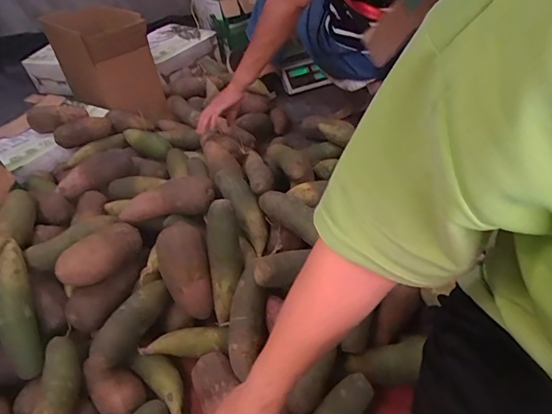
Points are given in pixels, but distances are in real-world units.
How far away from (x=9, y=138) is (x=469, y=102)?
1.353 metres

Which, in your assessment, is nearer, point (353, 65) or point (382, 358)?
point (382, 358)

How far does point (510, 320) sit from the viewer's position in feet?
0.973

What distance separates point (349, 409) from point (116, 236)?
0.488 meters

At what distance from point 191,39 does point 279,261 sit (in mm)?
1315

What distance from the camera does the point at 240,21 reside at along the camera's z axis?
171.3cm

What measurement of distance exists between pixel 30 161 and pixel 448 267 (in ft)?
3.678

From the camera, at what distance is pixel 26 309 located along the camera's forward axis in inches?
27.05

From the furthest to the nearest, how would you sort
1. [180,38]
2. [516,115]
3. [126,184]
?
[180,38] > [126,184] > [516,115]

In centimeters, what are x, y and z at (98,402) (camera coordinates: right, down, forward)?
(-27.7, 30.6, 65.4)

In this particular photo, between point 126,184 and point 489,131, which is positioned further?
point 126,184

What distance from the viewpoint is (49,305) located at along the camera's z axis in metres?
0.730

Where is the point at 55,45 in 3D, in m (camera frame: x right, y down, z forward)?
(-0.748, -0.550, 1.422)

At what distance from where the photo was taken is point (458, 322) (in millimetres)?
341

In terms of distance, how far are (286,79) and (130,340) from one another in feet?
3.555

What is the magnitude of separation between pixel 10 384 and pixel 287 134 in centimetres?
90.7

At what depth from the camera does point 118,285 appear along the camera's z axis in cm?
75.8

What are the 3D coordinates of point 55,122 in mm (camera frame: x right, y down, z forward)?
(-644, -246, 1225)

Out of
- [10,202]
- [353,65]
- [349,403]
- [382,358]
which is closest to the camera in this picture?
[349,403]

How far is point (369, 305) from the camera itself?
0.370 meters

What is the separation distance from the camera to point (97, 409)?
653 mm

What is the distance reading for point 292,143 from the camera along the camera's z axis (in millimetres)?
1269

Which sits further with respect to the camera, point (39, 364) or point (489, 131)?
point (39, 364)
